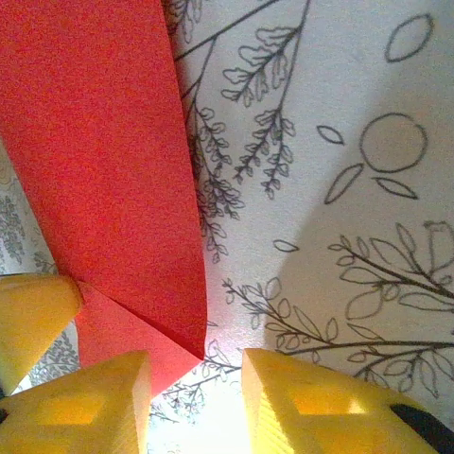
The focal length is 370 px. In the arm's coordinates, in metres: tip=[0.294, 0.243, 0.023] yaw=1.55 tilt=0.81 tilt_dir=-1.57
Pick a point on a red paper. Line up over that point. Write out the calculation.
Red paper: pixel (74, 75)
Where the gripper would land: (224, 345)
Gap right in the picture: about -0.050 m
Gap up in the picture: about 0.067 m
Picture right, in the arm's axes = (cos(yaw), sin(yaw)) = (cos(1.55), sin(1.55)) = (0.021, 1.000)
Picture up, in the arm's axes = (-sin(yaw), cos(yaw)) = (-1.000, 0.021)
Move = gap right * picture right + gap up * picture up = -0.050 * (0.021, 1.000) + 0.067 * (-1.000, 0.021) = (-0.068, -0.049) m
New position = tip + move = (0.294, 0.243) + (-0.068, -0.049) = (0.226, 0.194) m
Length of the move = sqrt((-0.068)^2 + (-0.049)^2) = 0.084 m
Lined up to begin with (within 0.02 m)? 0.084 >= 0.02, so no
